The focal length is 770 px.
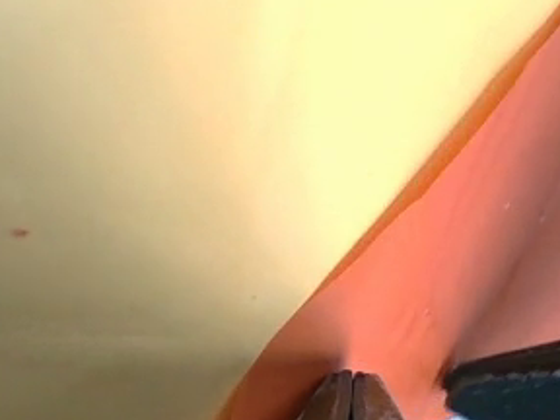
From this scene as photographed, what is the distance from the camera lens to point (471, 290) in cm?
19.7

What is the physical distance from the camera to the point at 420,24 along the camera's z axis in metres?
0.122

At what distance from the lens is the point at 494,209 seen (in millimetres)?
183

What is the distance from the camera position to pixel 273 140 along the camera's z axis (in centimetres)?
10.4

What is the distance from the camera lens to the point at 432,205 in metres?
0.156

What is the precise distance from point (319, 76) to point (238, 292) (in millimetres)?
33

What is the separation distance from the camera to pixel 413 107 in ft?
0.435

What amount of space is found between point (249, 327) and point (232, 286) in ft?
0.037

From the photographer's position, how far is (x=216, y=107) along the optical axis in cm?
9.2

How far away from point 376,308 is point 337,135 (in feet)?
0.164

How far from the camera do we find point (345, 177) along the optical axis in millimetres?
125

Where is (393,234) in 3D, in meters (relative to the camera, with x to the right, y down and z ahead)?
(0.022, 0.005, 0.148)

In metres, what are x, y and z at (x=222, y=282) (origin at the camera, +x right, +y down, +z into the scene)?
(-0.008, 0.010, 0.108)

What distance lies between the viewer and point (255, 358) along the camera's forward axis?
125 millimetres

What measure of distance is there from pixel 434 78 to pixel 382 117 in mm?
15

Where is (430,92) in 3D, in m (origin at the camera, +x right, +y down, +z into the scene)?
(0.027, -0.020, 0.135)

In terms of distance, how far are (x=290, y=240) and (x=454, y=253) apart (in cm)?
6.8
